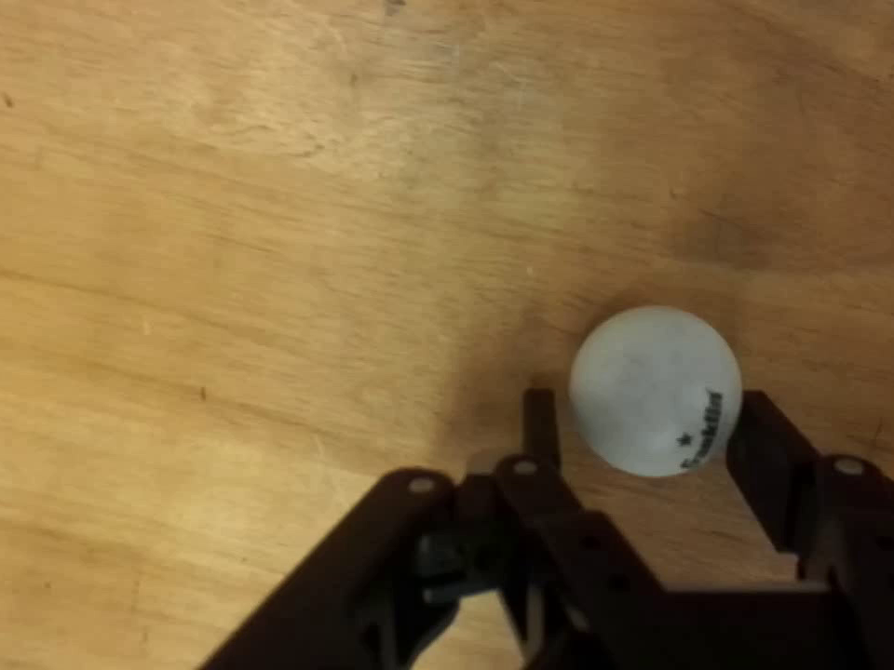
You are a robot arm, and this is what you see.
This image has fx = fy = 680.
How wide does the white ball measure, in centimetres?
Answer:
That'd be about 3.9 centimetres.
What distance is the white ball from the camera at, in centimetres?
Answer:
I'd say 15.3 centimetres.
